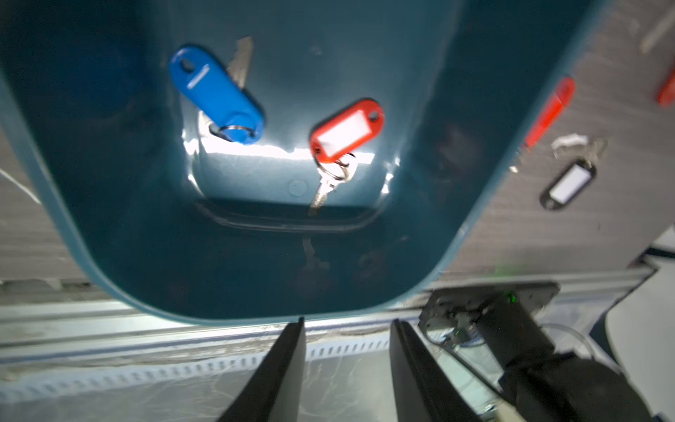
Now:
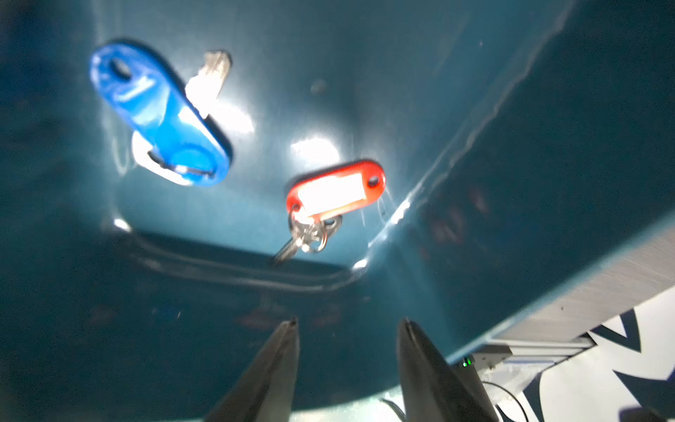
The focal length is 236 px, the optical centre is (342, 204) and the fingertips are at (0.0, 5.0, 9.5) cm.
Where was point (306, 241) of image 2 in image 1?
[333, 184]
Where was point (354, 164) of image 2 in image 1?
[354, 104]
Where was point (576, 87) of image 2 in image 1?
out of view
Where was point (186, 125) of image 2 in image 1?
[231, 97]
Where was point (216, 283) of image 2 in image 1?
[270, 233]
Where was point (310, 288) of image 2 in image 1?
[343, 228]
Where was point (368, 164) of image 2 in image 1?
[366, 102]
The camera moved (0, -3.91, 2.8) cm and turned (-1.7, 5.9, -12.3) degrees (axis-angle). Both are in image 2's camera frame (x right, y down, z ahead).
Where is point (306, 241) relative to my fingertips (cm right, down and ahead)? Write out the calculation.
Same point in image 1: (333, 184)
Lens distortion: small
With the camera's turn undone = (333, 184) rotated by (1.7, -5.9, 12.3) degrees = (314, 173)
Shift in y = 173 - 241 = -68 px
Pixels from centre = 173 - 204 = -31 px
Depth = (focal length × move down - pixels from centre × move ahead) / shift = (236 × (-3.91) - (-31) × 2.8) / (-68) = (-922.76 - (-86.8)) / (-68) = -835.96 / (-68) = 12.3 cm
Right of the camera = (x - centre x) × depth / focal length = (306 - 342) × 12.3 / 236 = -1.9 cm
Down from the camera = (y - centre y) × depth / focal length = (241 - 204) × 12.3 / 236 = 1.9 cm
Offset = (right, down, depth) - fingertips = (-1.9, 1.9, 12.3) - (0.0, 5.0, 9.5) = (-1.9, -3.1, 2.8) cm
Between the fingers? no
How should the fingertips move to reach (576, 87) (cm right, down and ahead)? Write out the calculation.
Same point in image 1: out of view, so can't triangulate
Depth ≈ 8.0 cm
Right of the camera ≈ 7.9 cm
Down from the camera ≈ -3.7 cm
Offset = (right, down, depth) - fingertips = (7.9, -3.7, 8.0) - (0.0, 5.0, 9.5) = (7.9, -8.7, -1.5) cm
Between the fingers? no
